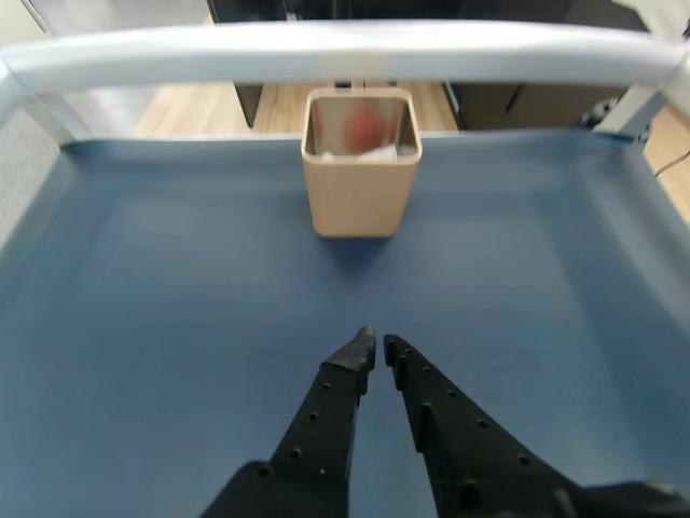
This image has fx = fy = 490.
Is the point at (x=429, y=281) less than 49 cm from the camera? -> yes
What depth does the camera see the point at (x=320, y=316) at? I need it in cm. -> 28.7 cm
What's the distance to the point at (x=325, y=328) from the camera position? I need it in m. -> 0.282 m
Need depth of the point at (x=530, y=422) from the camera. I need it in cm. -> 23.9 cm
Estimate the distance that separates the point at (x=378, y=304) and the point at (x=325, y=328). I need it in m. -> 0.035 m
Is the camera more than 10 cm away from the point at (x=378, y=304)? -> yes
